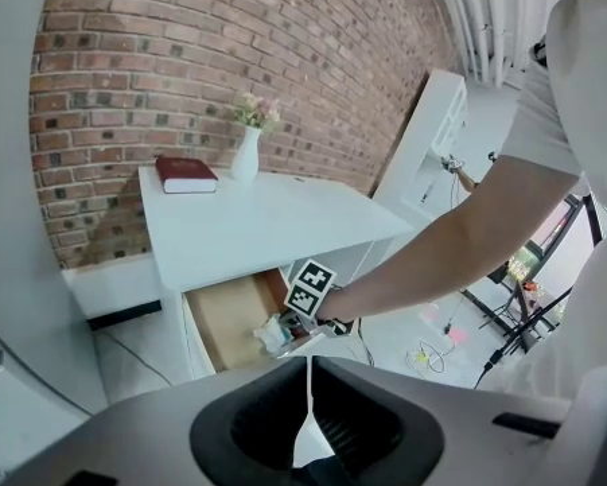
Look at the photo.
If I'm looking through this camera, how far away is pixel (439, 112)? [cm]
approx. 131.0cm
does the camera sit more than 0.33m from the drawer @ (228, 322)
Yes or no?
yes
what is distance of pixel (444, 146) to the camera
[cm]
approx. 166.1cm
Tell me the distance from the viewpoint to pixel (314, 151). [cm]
approx. 115.5cm
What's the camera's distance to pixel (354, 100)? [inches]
approx. 43.1in
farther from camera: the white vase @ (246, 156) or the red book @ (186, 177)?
the white vase
